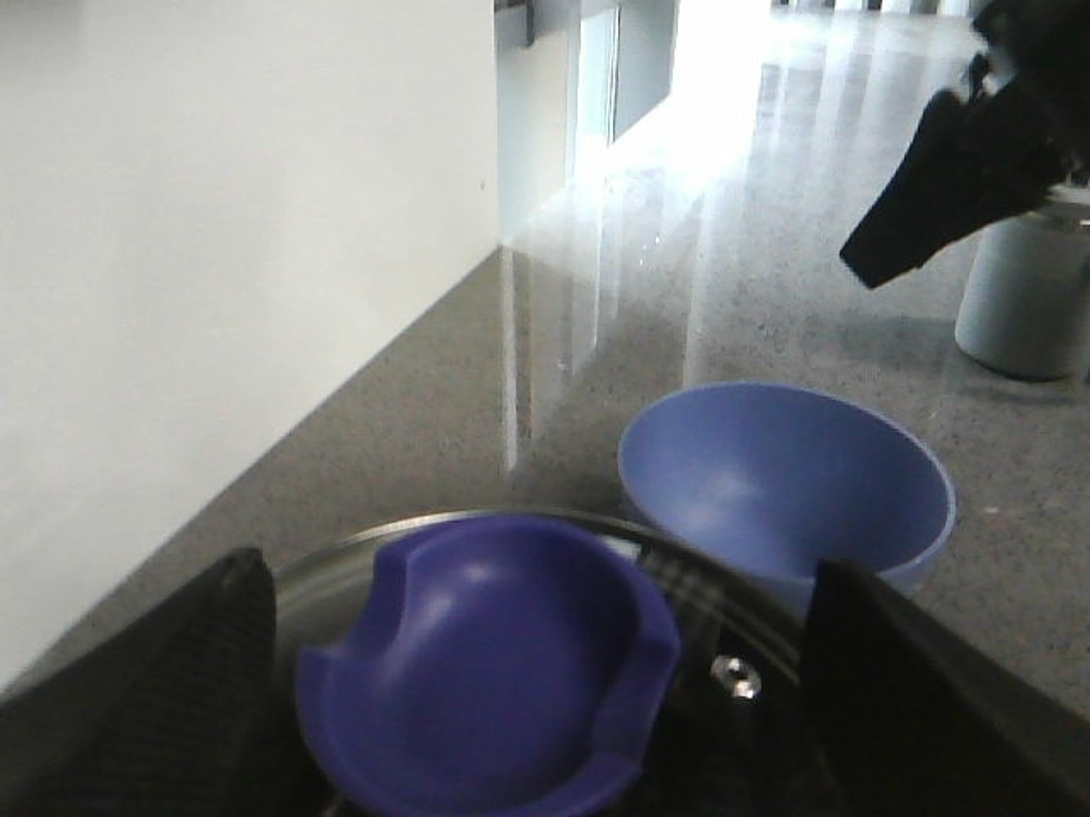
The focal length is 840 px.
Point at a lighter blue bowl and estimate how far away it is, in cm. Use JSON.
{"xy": [777, 477], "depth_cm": 45.3}
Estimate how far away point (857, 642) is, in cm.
9.4
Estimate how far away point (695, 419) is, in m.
0.444
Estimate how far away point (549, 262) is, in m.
0.735
